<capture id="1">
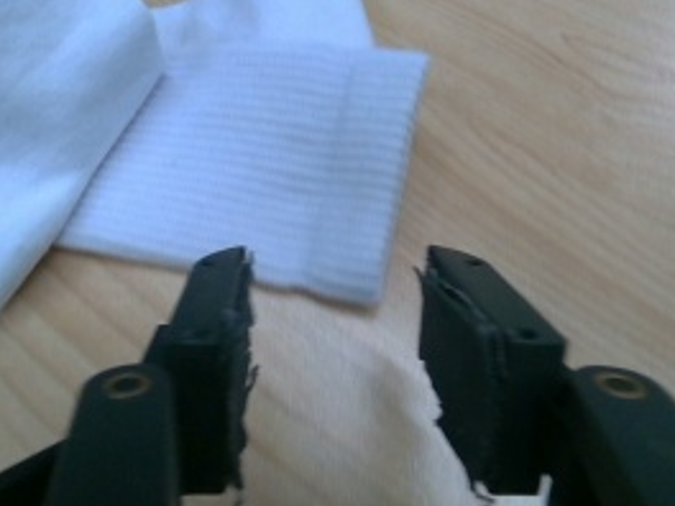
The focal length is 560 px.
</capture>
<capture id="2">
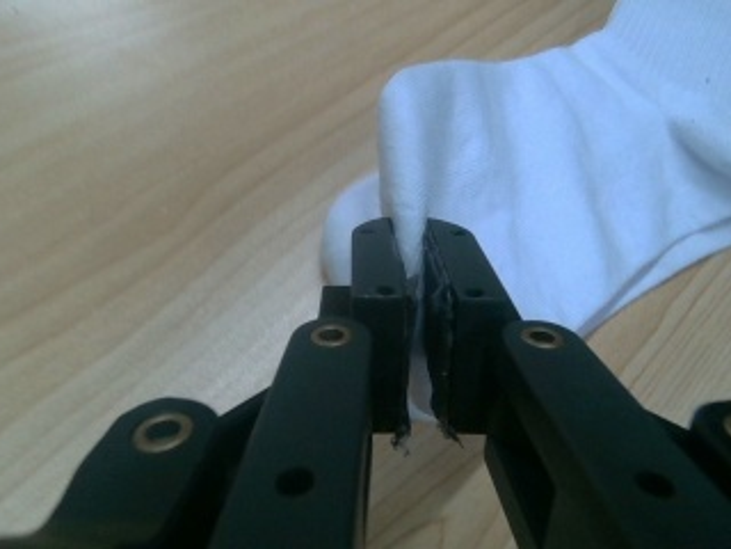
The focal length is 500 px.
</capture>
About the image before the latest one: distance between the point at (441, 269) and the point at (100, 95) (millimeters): 114
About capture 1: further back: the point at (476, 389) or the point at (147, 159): point at (147, 159)
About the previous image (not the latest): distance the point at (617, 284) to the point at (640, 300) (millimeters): 7
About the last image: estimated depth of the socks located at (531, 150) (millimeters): 166
